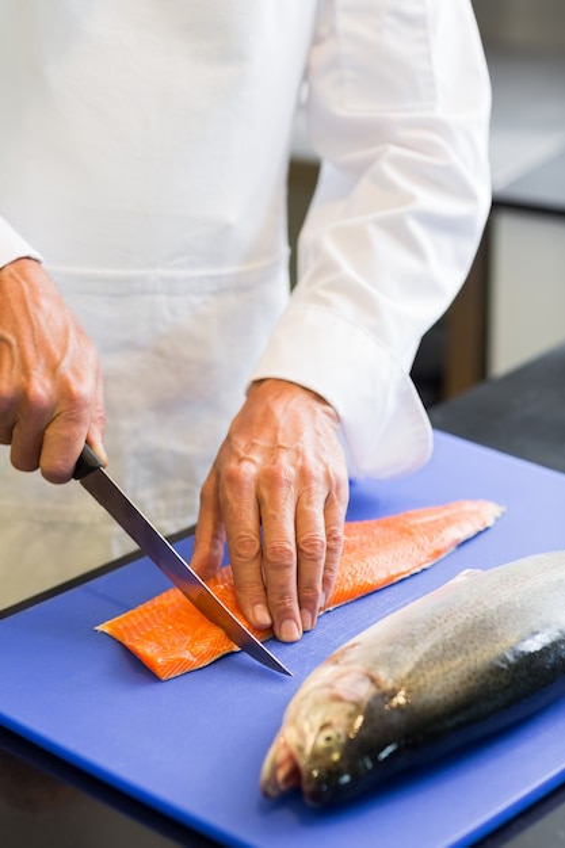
(1) What does the salmon fillet seen at (357, 577) measure across?
Solution: 0.08 m
(2) So how far away from us is the knife seen at (165, 556) in this picture?
Solution: 1.44 m
(3) What distance separates the salmon fillet seen at (357, 577) from the camera?
Solution: 1.48 m
(4) Next: overall length of the jacket cuff seen at (352, 389).
Solution: 0.16 m
